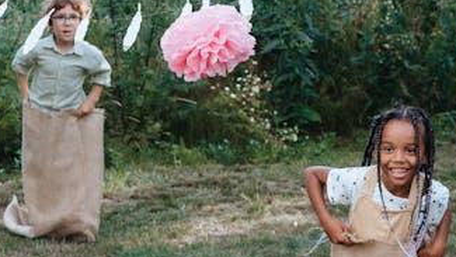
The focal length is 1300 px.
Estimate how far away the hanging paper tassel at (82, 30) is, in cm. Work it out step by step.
Edge pixels: (88, 12), (79, 43)
Physical span ≈ 18.9 cm
Apparent span = sqrt((88 - 79)^2 + (43 - 12)^2) = 32 px
Distance from the camera = focal length * physical span / apparent span = 1300 * 18.9 / 32 = 767.8 cm
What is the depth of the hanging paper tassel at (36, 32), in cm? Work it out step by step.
Edge pixels: (52, 10), (23, 53)
Physical span ≈ 29.7 cm
Apparent span = sqrt((52 - 23)^2 + (53 - 10)^2) = 52 px
Distance from the camera = focal length * physical span / apparent span = 1300 * 29.7 / 52 = 742.5 cm
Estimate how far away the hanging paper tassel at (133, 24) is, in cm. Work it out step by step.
Edge pixels: (141, 7), (123, 51)
Physical span ≈ 27.8 cm
Apparent span = sqrt((141 - 123)^2 + (51 - 7)^2) = 48 px
Distance from the camera = focal length * physical span / apparent span = 1300 * 27.8 / 48 = 752.9 cm
